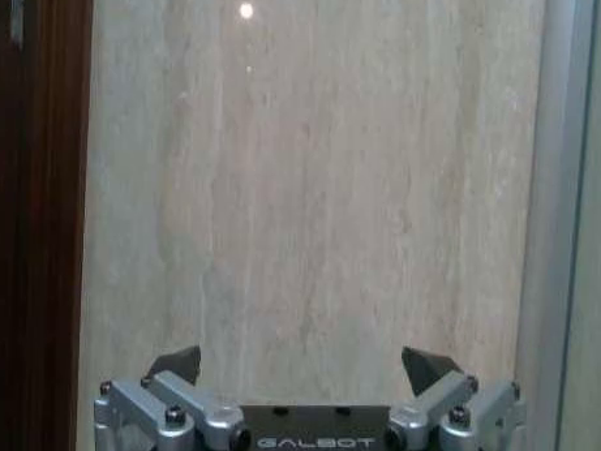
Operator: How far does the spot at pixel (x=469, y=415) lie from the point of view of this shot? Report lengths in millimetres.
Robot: About 139 mm.
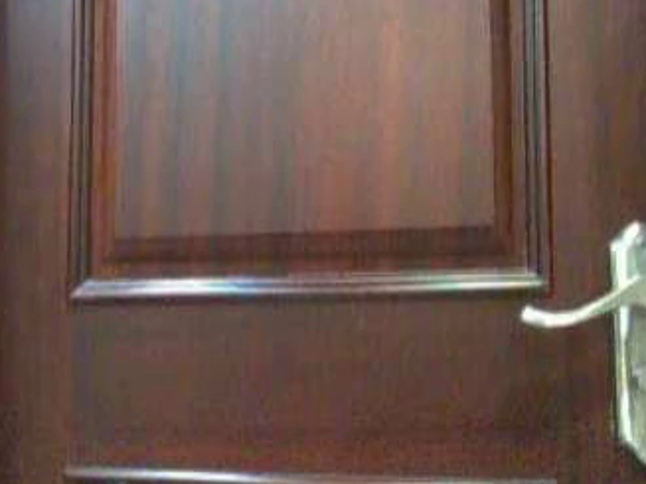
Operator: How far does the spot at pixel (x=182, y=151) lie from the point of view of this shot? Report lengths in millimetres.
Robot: About 627 mm.
